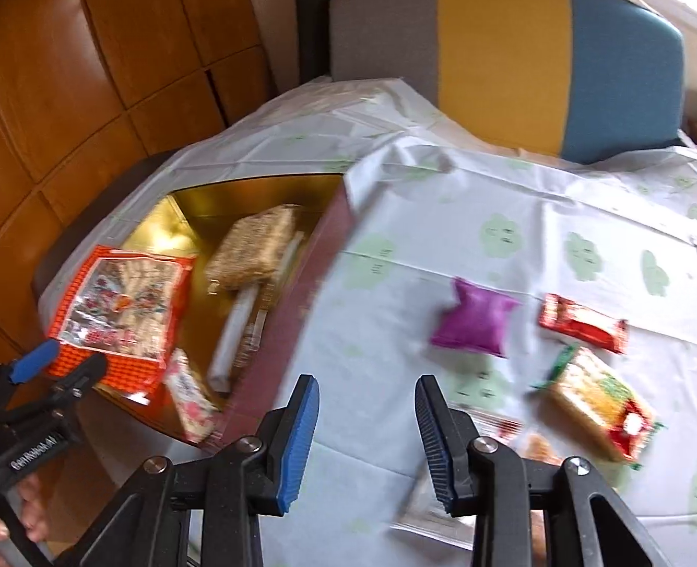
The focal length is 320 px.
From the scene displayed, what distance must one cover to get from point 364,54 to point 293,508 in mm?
1090

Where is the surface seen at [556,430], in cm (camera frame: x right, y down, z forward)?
(14.2, 10.0, 16.9)

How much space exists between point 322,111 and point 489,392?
65.1cm

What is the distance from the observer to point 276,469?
0.07 m

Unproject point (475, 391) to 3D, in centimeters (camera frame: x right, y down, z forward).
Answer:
(8.7, 7.4, 20.0)

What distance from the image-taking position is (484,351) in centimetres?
20.6

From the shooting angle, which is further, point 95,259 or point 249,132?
point 249,132

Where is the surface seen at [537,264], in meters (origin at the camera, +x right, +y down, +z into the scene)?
(0.177, -0.020, 0.264)

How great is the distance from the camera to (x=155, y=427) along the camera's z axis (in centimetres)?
16.2

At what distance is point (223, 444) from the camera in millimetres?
156

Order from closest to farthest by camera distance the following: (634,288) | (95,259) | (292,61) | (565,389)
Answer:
(565,389) → (634,288) → (95,259) → (292,61)

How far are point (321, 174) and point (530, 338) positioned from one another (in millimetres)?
252

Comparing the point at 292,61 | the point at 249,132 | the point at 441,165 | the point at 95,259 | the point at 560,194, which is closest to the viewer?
the point at 95,259

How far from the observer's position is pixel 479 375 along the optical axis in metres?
0.21

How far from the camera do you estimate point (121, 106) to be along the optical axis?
0.73 meters

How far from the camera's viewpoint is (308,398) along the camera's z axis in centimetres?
10.0

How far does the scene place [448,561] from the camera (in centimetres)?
12.9

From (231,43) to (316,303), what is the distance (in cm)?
136.8

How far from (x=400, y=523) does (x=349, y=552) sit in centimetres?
3.7

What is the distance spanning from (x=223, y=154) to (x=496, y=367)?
1.949 ft

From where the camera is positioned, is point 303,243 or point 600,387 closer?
point 600,387

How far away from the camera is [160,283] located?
310 mm

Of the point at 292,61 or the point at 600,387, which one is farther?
the point at 292,61
